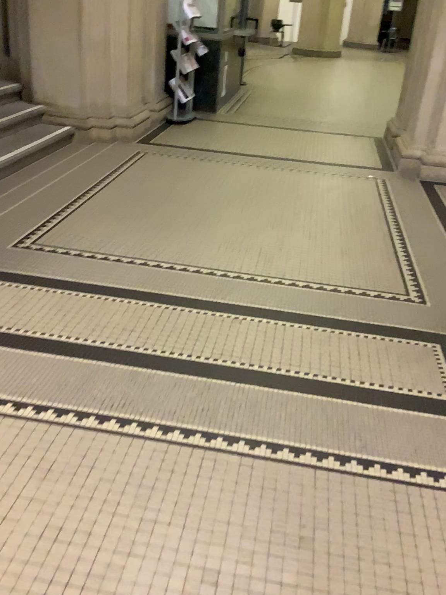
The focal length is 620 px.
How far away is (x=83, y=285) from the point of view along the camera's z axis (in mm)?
3269

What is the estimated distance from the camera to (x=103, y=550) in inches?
70.0

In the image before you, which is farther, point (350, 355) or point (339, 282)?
point (339, 282)

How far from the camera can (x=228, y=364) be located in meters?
2.71

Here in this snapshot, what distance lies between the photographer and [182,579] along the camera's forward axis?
1718 mm

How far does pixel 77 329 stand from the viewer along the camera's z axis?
2.86m

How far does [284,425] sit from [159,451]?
50 cm

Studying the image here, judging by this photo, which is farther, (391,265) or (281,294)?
(391,265)

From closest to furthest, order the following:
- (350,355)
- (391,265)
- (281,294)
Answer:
(350,355), (281,294), (391,265)

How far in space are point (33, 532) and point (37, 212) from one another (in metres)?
2.79

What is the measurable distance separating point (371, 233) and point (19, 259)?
241 cm

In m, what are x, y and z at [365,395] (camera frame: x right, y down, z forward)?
(0.59, 0.41, 2.57)

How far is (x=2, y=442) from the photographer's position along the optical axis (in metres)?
2.14

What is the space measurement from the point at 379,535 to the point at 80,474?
3.16 feet

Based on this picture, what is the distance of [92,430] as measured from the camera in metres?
2.23

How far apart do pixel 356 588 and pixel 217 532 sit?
42cm

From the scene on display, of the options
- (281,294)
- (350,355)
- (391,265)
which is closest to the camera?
(350,355)

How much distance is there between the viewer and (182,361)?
8.84 feet

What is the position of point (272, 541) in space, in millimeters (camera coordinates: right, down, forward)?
(147, 725, 1861)

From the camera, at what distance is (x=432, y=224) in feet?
15.4

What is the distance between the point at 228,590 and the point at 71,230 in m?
2.77

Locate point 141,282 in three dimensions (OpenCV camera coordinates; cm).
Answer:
(-44, -8, 336)
